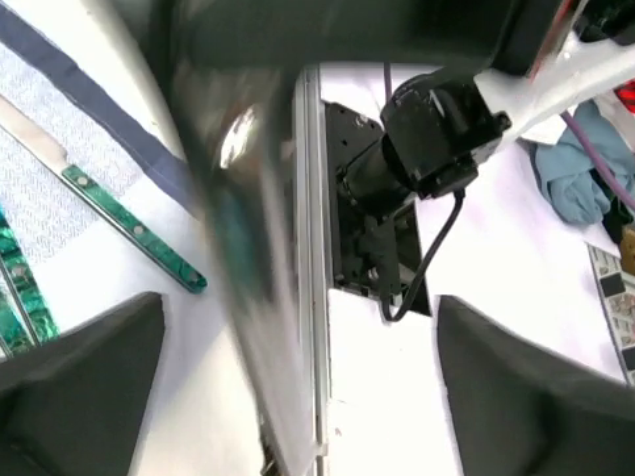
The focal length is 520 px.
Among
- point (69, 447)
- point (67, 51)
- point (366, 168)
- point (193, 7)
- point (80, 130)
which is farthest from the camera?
point (366, 168)

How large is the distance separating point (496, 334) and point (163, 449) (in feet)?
0.81

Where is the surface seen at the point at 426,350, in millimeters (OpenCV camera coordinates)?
(98, 100, 460)

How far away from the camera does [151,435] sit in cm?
29.2

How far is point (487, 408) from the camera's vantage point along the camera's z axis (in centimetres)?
10.3

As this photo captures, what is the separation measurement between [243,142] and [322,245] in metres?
0.35

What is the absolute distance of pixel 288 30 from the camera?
0.270ft

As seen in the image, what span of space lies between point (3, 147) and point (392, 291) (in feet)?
1.02

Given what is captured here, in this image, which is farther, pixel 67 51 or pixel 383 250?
pixel 383 250

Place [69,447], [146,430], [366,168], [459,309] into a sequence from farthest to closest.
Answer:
[366,168]
[146,430]
[459,309]
[69,447]

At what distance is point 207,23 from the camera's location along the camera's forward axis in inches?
2.80

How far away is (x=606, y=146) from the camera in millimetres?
729

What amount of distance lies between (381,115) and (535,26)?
0.995 ft

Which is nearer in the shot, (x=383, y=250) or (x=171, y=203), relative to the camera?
(x=171, y=203)

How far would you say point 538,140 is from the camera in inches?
28.89

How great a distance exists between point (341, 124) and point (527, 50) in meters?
0.40

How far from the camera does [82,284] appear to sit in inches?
11.93

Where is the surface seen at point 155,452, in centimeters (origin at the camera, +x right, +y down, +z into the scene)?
(-9.2, 12.2, 29.0)

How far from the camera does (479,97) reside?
378 millimetres

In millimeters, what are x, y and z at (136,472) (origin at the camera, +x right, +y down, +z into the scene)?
(-100, 129, 279)

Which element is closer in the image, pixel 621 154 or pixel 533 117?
pixel 533 117

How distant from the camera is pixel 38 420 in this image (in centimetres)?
8.4

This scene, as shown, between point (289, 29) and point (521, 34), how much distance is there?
6.1 cm
